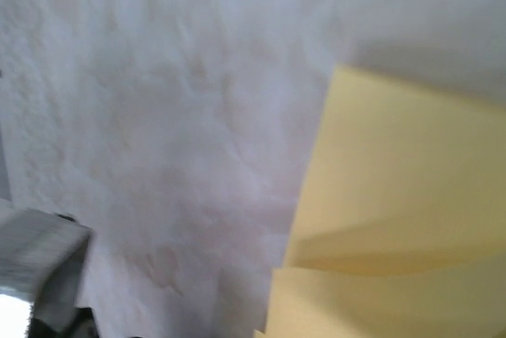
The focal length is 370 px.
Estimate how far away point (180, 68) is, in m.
0.16
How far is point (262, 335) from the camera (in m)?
0.15
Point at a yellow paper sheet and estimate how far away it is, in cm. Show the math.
Location: (426, 178)
Edge pixels: (411, 271), (455, 96)
Size in the image = √((455 - 411)² + (271 - 96)²) = 180 px
Real size ≈ 4.4 cm
Distance = focal length · real size / size in the image = 370 · 4.4 / 180 = 9.0 cm
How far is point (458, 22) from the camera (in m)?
0.08
